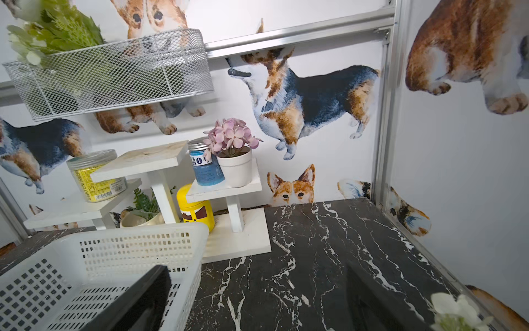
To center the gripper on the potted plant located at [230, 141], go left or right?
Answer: Left
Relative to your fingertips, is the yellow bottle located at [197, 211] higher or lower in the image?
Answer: Higher
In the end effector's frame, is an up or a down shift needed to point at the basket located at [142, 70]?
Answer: Up
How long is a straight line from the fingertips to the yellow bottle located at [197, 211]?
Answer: ~37.6 cm
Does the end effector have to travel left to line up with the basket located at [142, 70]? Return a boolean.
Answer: True
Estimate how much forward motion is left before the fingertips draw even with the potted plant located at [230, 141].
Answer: ~24.8 cm
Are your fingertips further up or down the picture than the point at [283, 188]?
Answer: Down
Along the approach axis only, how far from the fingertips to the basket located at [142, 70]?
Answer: ~36.7 cm
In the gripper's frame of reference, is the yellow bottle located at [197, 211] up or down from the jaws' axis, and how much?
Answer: 19.7 cm down
